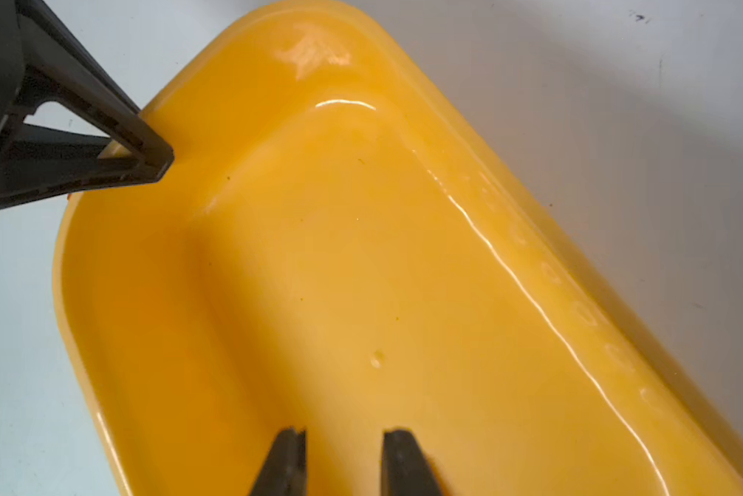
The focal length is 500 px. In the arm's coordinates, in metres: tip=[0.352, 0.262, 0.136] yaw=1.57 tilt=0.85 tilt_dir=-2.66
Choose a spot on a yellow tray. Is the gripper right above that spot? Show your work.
Yellow tray: pixel (340, 282)
Going straight down, the gripper lands at: (472, 390)
Offset right in the picture ~ -0.057 m
Offset up in the picture ~ 0.040 m
Picture right, in the arm's axes = (cos(yaw), sin(yaw)) = (cos(1.57), sin(1.57)) = (0.001, 1.000)
Picture up, in the arm's axes = (-sin(yaw), cos(yaw)) = (-1.000, 0.001)
Move = offset right * picture right + offset up * picture up = -0.057 * (0.001, 1.000) + 0.040 * (-1.000, 0.001) = (-0.040, -0.057) m
New position = tip + move = (0.352, 0.262) + (-0.040, -0.057) = (0.312, 0.205) m
Length of the move = sqrt((-0.040)**2 + (-0.057)**2) = 0.070 m
Lined up (within 0.02 m)? 0.070 >= 0.02, so no
